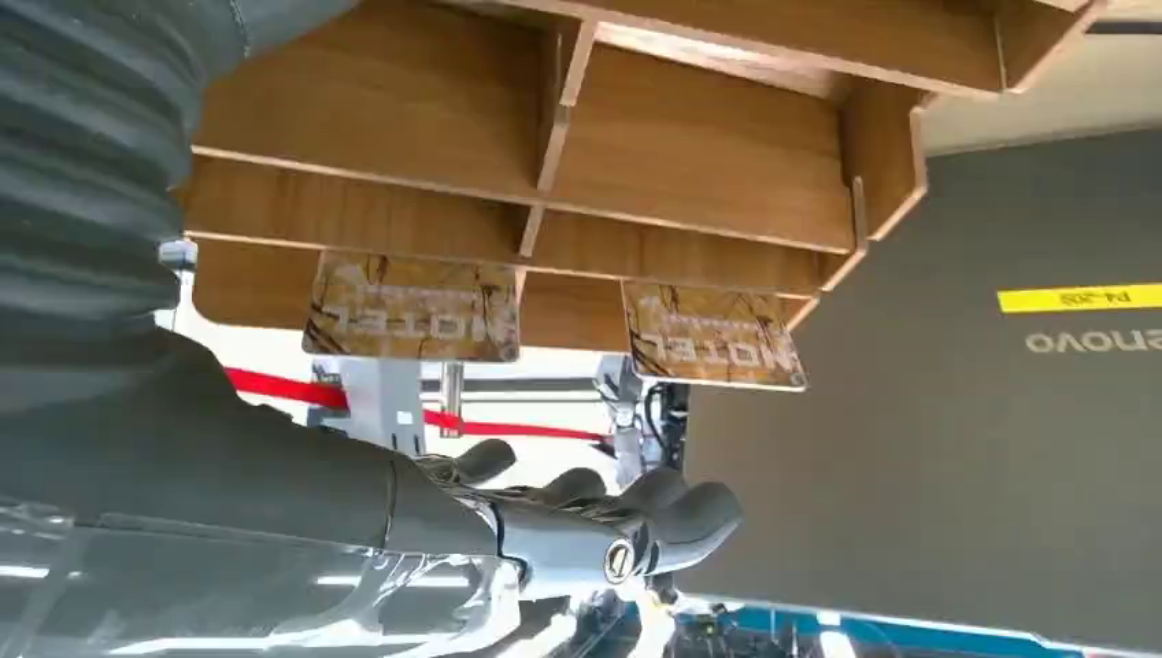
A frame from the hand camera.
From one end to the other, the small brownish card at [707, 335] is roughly 2.1 in.
